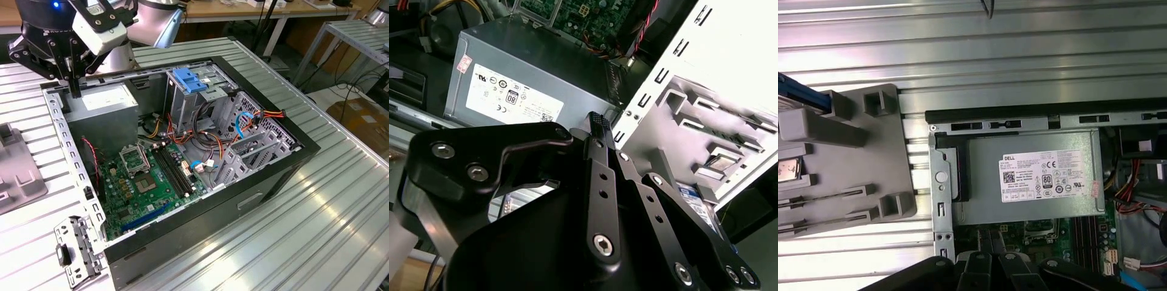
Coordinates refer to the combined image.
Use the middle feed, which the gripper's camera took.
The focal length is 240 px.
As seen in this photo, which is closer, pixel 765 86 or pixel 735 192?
pixel 765 86

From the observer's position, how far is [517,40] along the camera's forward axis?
0.217 metres

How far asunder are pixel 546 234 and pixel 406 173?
4.5cm

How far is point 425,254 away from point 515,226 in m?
0.793

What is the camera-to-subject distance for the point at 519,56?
0.192 m

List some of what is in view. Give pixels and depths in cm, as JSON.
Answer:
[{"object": "pale holder", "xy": [735, 67], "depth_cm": 33.7}]

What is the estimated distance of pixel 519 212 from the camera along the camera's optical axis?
73 millimetres

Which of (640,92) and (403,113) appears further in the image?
(403,113)

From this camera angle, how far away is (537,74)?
0.634 feet

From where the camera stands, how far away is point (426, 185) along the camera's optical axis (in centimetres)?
6.9

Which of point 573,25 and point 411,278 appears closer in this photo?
point 573,25

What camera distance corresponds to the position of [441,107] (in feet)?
0.784

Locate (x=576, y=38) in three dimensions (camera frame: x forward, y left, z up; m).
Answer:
(0.305, 0.009, 0.135)

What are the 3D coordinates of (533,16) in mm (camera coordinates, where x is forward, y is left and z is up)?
(278, 58, 149)

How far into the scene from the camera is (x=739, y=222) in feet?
5.598

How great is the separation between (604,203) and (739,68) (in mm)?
360

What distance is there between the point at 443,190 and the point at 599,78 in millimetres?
202

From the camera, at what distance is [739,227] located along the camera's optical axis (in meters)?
1.739
